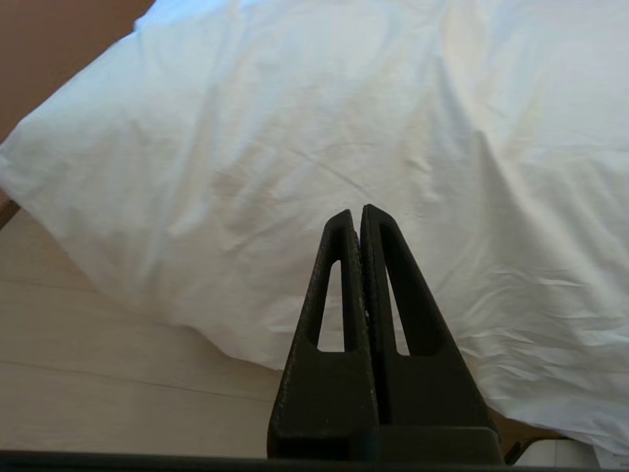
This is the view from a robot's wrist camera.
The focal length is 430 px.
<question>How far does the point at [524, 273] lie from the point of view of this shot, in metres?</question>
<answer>0.450 m.</answer>
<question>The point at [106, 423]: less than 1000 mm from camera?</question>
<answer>Yes.</answer>
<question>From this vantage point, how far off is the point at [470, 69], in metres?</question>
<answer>0.442 m.</answer>
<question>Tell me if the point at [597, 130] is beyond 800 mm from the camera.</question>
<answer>No.</answer>
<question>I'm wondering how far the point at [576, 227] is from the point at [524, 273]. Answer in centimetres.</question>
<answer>6.8 cm.</answer>
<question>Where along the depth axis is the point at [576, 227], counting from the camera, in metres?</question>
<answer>0.420 m.</answer>
